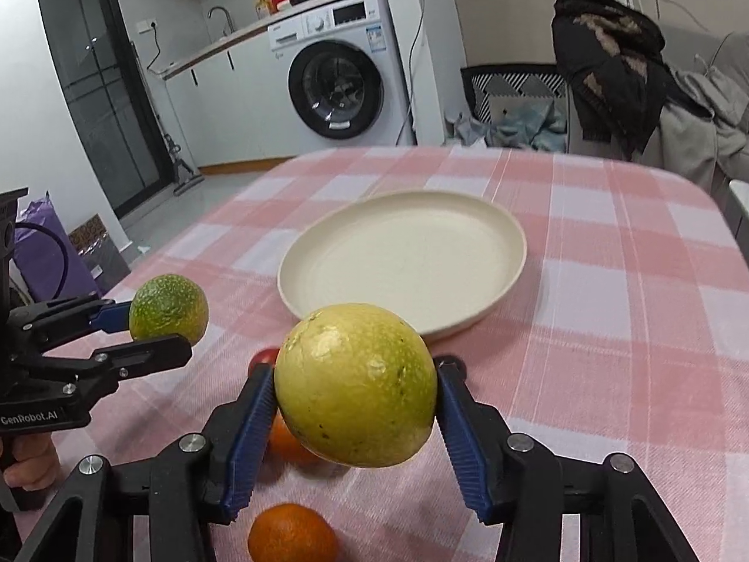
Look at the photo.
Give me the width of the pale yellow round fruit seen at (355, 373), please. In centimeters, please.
My estimate is 5 centimeters.
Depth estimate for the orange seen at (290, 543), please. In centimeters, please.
The orange seen at (290, 543) sits about 12 centimeters away.
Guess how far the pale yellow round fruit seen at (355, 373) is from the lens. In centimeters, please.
10 centimeters.
